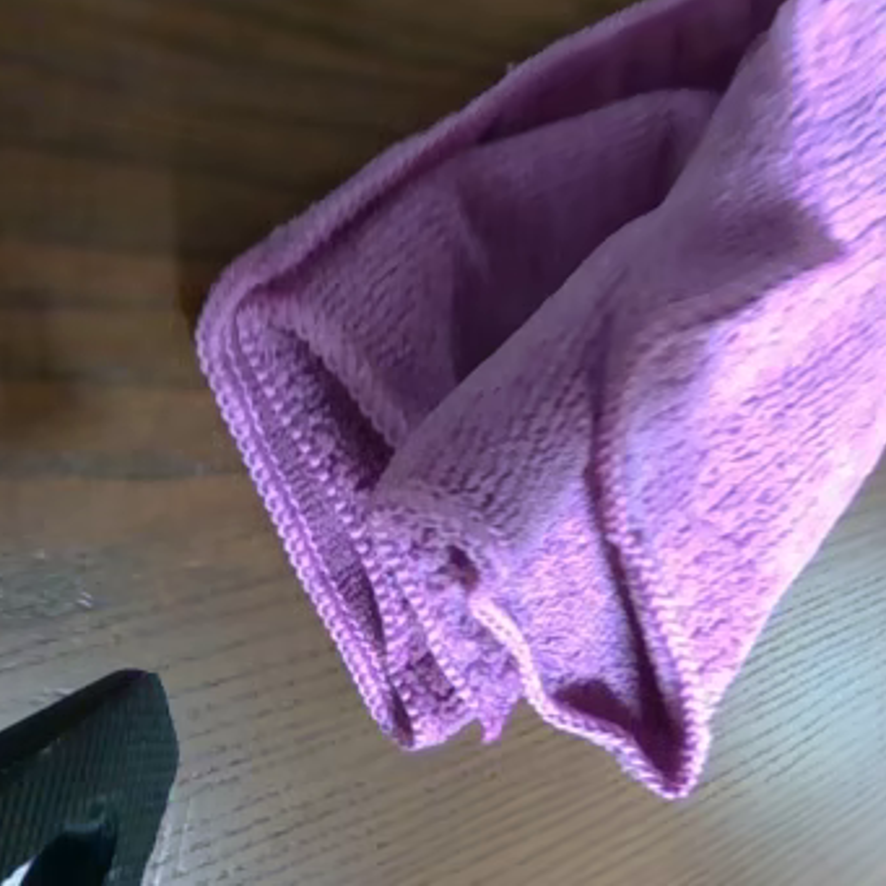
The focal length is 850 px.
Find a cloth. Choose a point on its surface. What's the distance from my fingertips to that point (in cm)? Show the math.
Where the fingertips would meet: at (542, 718), depth ~ 9.5 cm
Cloth: at (557, 344), depth ~ 12.0 cm
Forward = object depth - fingertip depth = 12.0 - 9.5 = 2.5 cm
Right of the fingertips ~ 0.2 cm
Down from the fingertips ~ -4.4 cm
Total distance = sqrt(forward**2 + right**2 + down**2) = sqrt(2.5**2 + 0.2**2 + (-4.4)**2) = 5.1 cm
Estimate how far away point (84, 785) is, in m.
0.079
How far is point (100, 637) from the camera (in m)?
0.131
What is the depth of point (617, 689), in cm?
14.8
